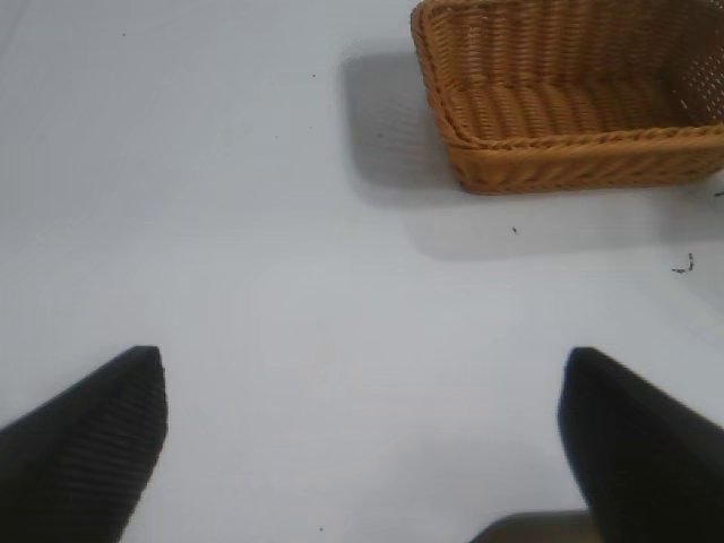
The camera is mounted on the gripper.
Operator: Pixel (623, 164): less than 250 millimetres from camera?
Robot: No.
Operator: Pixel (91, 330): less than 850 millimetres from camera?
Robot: Yes.
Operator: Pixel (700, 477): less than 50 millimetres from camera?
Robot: No.
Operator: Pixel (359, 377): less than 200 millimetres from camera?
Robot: No.
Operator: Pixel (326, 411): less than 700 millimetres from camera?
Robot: Yes.
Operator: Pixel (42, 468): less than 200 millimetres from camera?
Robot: Yes.
